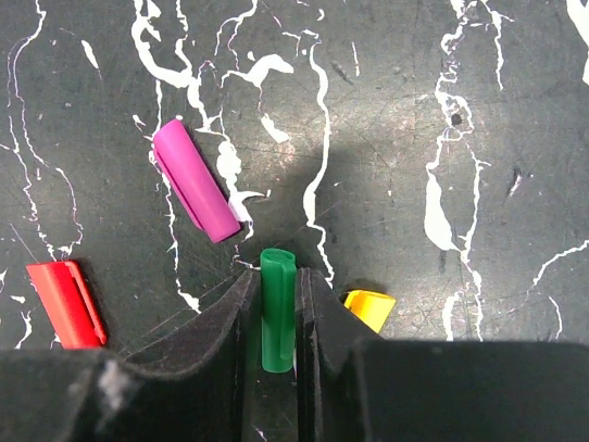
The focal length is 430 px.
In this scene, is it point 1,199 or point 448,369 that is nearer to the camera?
point 448,369

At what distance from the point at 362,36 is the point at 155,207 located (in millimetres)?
92

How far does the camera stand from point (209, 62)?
0.482 feet

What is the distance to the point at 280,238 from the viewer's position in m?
0.151

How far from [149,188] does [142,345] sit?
0.191 ft

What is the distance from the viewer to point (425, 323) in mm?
151

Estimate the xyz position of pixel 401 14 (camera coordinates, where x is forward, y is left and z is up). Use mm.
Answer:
(142, -36, 69)

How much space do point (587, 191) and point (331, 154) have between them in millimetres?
88

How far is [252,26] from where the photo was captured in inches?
5.71

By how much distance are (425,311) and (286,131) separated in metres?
0.080

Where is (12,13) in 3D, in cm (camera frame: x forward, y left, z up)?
(14.9, 9.7, 7.2)

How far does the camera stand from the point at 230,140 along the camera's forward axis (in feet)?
0.489

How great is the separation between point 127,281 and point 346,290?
7.9 cm

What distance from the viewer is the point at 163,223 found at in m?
0.153

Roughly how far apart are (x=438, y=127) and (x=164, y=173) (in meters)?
0.095

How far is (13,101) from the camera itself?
152mm

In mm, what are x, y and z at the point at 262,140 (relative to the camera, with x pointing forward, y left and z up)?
(148, 11, 28)

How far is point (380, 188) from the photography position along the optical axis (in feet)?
0.484

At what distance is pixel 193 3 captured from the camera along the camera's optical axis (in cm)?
14.5

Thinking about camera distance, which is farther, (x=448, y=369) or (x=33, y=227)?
(x=33, y=227)

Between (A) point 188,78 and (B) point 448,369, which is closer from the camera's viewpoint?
(B) point 448,369
